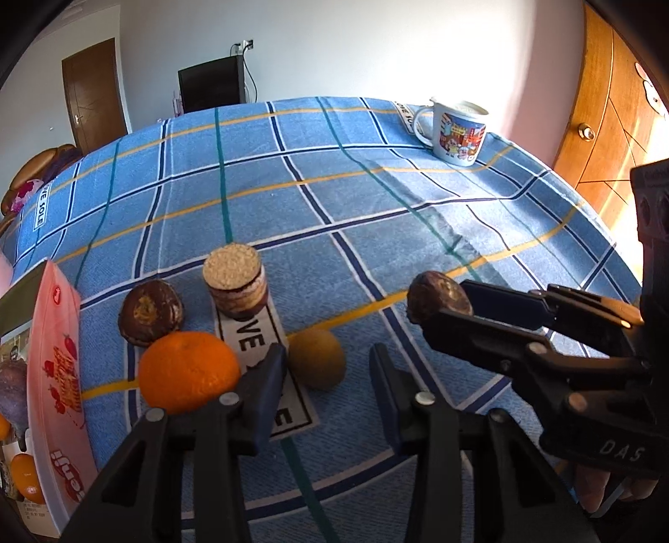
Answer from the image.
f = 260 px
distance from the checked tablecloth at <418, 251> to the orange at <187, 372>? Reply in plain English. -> About 16.5 centimetres.
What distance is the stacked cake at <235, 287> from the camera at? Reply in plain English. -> Roughly 11.9 centimetres from the viewpoint.
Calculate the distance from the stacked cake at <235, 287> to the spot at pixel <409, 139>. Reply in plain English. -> Straight line: 37.1 centimetres.
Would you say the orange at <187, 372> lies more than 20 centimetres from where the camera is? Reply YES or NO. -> NO
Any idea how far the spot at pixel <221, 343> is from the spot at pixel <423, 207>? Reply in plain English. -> Looks like 20.2 centimetres.
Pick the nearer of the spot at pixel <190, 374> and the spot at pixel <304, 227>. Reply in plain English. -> The spot at pixel <190, 374> is closest.
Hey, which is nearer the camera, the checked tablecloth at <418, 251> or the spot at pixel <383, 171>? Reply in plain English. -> That's the checked tablecloth at <418, 251>.
